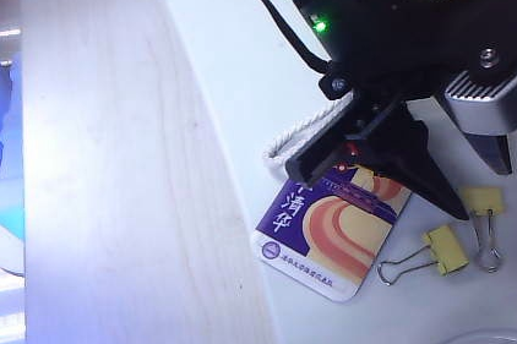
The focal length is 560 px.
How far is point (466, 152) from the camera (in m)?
0.358
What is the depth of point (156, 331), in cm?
35.9
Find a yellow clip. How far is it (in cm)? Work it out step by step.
Pixel: (441, 240)
Endpoints: (435, 229), (455, 270)
Span in the image = √((455 − 435)² + (270 − 229)²) = 46 px
Real span ≈ 2.5 cm
Depth = focal length × real span ÷ span in the image = 560 × 2.5 ÷ 46 = 30.4 cm
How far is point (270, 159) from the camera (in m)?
0.348
